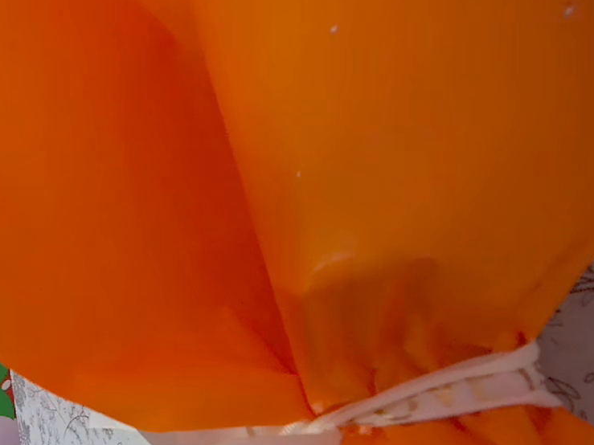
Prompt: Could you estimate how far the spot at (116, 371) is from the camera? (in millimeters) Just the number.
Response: 120

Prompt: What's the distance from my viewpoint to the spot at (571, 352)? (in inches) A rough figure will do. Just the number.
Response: 6

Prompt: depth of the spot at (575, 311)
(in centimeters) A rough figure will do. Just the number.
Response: 15

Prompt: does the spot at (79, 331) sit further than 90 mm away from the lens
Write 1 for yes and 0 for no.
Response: 1

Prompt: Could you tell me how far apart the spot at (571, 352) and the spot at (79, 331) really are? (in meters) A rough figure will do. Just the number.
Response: 0.12

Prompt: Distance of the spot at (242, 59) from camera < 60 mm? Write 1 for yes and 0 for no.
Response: 0

